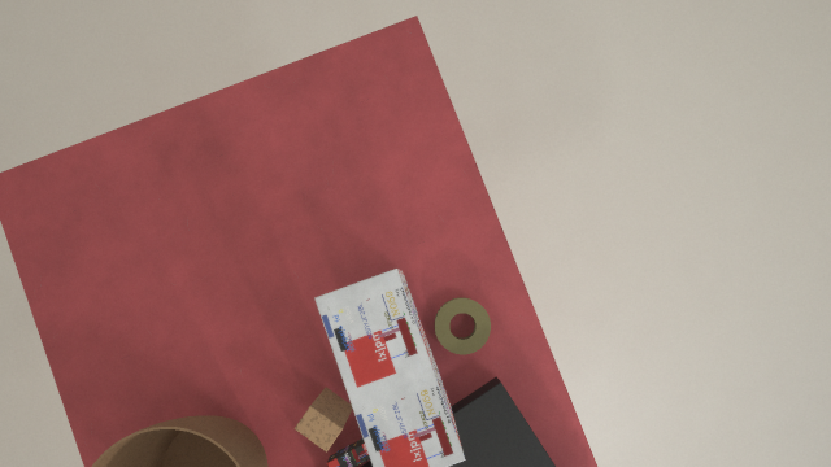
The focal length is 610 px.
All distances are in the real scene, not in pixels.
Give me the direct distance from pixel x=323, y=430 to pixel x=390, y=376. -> 6.7 inches
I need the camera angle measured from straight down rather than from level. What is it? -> 4 degrees
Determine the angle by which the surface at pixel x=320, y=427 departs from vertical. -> 90 degrees
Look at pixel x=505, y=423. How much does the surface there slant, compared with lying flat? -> 0 degrees
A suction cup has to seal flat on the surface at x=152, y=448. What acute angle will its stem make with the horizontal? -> 12 degrees
